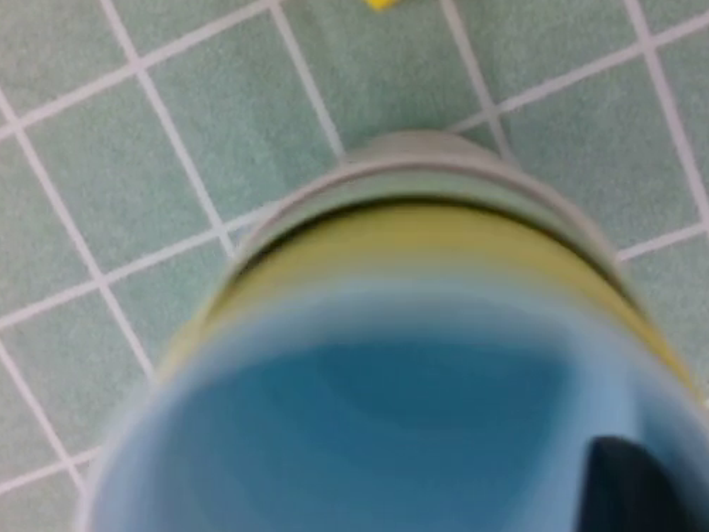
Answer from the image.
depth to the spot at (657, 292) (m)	0.227
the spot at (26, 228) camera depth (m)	0.241
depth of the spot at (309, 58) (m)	0.218
